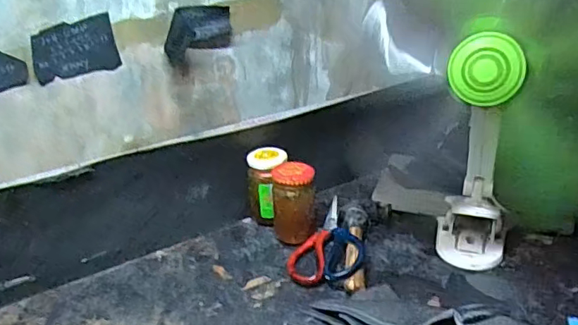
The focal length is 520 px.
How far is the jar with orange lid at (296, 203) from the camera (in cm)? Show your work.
Edge pixels: (293, 160), (293, 245)
Actual size across the line of sight: about 12.2 cm
Size in the image = 245 - 160 = 85 px
Distance from the camera = focal length * actual size / size in the image = 520 * 12.2 / 85 = 74.6 cm
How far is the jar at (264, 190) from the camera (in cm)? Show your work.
Edge pixels: (276, 146), (258, 223)
Actual size across the line of sight: about 12.1 cm
Size in the image = sqrt((276 - 258)^2 + (223 - 146)^2) = 79 px
Distance from the camera = focal length * actual size / size in the image = 520 * 12.1 / 79 = 79.6 cm
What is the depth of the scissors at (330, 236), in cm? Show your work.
Edge pixels: (336, 201), (286, 269)
Actual size across the line of sight: about 11.8 cm
Size in the image = sqrt((336 - 286)^2 + (269 - 201)^2) = 84 px
Distance from the camera = focal length * actual size / size in the image = 520 * 11.8 / 84 = 73.0 cm
